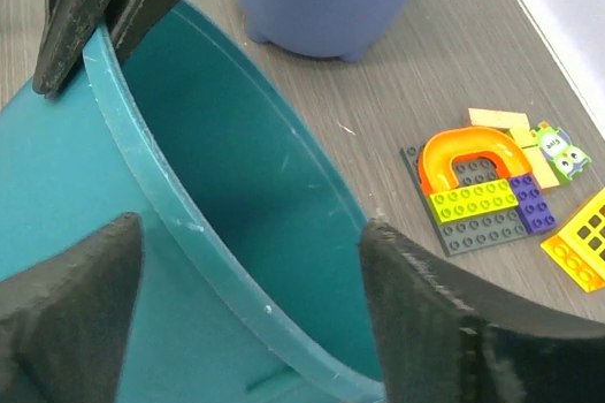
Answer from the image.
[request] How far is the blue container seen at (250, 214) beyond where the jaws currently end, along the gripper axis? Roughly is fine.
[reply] 11 cm
